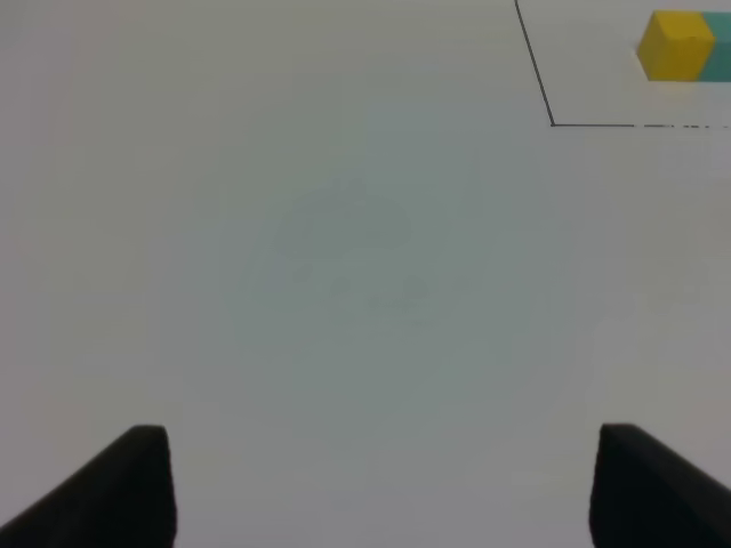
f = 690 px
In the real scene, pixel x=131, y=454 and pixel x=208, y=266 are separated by 314 mm, point to point.
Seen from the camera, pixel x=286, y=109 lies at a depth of 513 mm.
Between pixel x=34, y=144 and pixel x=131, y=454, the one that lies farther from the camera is pixel x=34, y=144.
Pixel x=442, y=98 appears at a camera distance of 534 mm.
